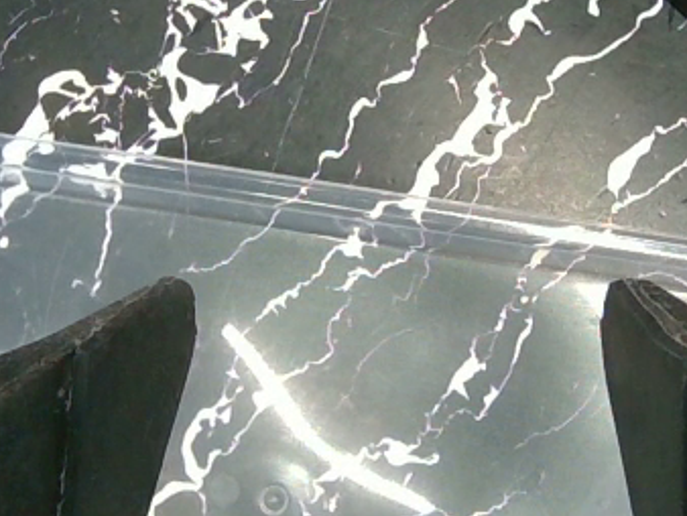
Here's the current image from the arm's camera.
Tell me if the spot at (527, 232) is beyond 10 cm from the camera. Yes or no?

yes

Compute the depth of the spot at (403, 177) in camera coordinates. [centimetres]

30.8 cm

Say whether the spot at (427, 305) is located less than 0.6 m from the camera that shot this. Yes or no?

yes

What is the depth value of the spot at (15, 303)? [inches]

13.3 in

